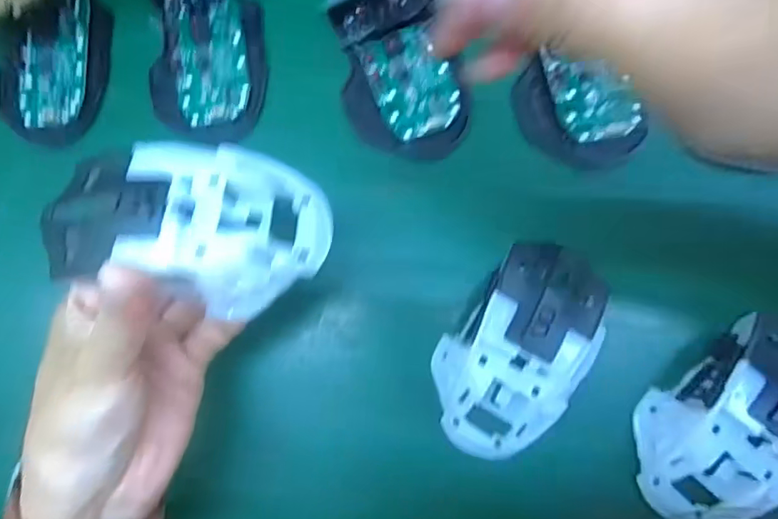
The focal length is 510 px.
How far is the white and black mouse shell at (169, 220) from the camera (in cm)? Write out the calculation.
Edge pixels: (61, 192), (326, 258)
True span ≈ 10.7 cm
Span in the image = √((326 - 61)² + (258 - 192)²) = 273 px
Distance from the camera = focal length × true span / span in the image = 510 × 10.7 / 273 = 20.0 cm
